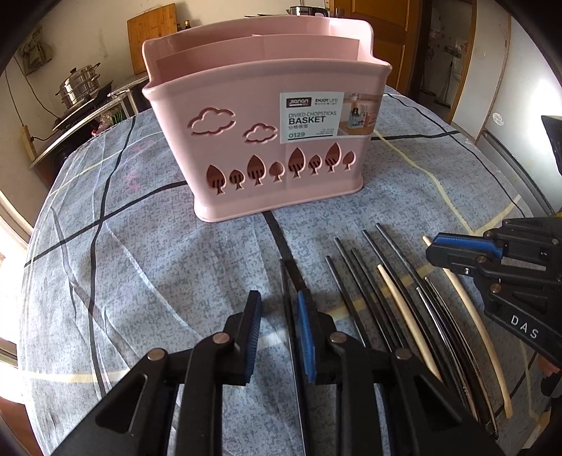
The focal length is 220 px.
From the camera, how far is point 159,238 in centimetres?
15.2

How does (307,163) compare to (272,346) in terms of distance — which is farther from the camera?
(307,163)

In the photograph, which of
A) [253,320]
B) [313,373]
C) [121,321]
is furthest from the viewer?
[121,321]

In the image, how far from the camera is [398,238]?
144mm

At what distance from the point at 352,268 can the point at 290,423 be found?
102 mm

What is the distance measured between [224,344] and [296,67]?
0.129m

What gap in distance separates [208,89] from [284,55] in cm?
6.6

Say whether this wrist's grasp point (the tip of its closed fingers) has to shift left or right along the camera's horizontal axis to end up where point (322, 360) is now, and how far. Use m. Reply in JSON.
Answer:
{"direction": "right", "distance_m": 0.017}

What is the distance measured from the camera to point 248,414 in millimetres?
89

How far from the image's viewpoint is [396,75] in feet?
3.562

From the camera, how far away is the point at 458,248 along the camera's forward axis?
106 millimetres

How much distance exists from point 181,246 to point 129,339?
78 millimetres

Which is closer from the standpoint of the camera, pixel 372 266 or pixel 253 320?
pixel 253 320

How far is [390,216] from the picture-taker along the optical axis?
0.506ft

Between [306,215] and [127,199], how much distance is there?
0.179 metres

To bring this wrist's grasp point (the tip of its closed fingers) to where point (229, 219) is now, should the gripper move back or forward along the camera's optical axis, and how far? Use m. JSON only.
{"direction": "forward", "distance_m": 0.028}

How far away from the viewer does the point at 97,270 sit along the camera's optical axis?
136mm

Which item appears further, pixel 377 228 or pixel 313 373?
pixel 377 228

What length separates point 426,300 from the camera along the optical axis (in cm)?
11.7

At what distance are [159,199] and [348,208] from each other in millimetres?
163

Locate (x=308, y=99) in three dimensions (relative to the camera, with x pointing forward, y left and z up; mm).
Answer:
(100, -17, 78)

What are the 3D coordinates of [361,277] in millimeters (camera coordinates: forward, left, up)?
(130, -53, -23)

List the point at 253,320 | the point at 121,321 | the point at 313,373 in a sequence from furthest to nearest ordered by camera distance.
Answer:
the point at 121,321, the point at 253,320, the point at 313,373

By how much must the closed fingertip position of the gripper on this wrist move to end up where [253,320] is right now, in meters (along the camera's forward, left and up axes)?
(-0.037, 0.011, -0.001)

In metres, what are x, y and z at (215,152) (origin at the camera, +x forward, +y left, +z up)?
(0.118, 0.037, 0.053)

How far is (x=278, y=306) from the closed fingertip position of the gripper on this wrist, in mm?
8

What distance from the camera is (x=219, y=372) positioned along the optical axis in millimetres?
64
